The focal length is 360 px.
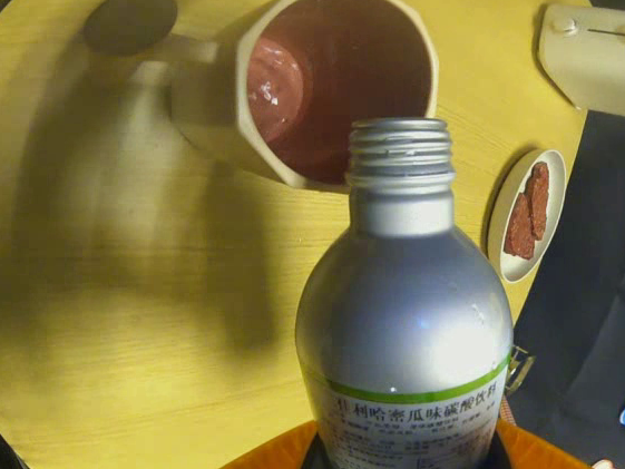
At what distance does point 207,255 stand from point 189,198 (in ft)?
0.15

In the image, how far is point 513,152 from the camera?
1.251 ft

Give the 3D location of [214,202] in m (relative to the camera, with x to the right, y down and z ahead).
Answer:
(-0.067, -0.026, 0.239)

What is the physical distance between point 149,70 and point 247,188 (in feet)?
0.39

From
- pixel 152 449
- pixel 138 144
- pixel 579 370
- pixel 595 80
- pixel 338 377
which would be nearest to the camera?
pixel 338 377

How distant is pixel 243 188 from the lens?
0.809 ft

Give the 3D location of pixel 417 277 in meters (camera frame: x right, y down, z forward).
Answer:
(0.023, 0.011, 0.079)

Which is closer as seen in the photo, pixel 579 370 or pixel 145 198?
pixel 145 198

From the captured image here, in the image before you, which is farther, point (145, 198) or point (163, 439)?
point (163, 439)

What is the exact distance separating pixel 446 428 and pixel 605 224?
684 millimetres

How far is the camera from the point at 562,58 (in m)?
0.30

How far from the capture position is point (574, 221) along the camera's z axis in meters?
0.57

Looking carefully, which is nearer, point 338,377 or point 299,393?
point 338,377

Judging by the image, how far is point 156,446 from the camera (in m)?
0.25

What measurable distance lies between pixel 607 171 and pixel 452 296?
2.290 feet

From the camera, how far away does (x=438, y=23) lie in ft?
0.89

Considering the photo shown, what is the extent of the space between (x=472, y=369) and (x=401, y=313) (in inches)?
0.97

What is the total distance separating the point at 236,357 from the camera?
28.0cm

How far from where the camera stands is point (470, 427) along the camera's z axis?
0.08 metres

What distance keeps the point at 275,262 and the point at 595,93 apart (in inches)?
17.90

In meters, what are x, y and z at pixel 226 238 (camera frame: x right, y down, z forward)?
(-0.060, 0.002, 0.251)

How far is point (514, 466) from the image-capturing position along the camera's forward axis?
0.08 metres

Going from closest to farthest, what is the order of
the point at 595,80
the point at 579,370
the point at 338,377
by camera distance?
1. the point at 338,377
2. the point at 595,80
3. the point at 579,370
